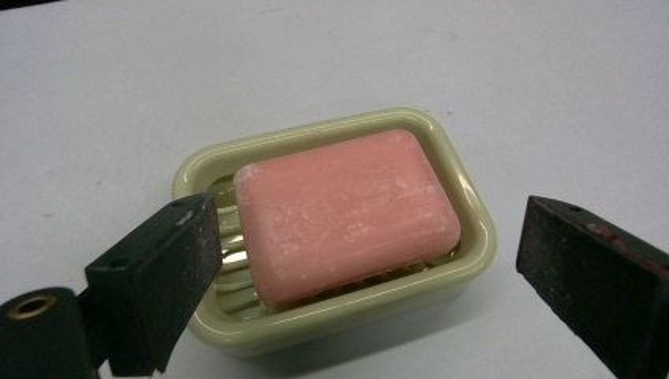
Guess how far the pink soap bar at pixel (x=347, y=213) is from the lens. I need it in centimetres.
12.2cm.
Estimate the actual length of the pink soap bar at pixel (x=347, y=213). I need it in centimetres.
7.4cm.
Width of the pink soap bar at pixel (x=347, y=213) please. I need it in centimetres.
5.1cm.
How far from the pale yellow-green soap dish at pixel (x=250, y=329) is the pink soap bar at pixel (x=347, y=213) in centimetres?
5.1cm.
the depth at the pale yellow-green soap dish at pixel (x=250, y=329) in centimetres?
11.5cm.
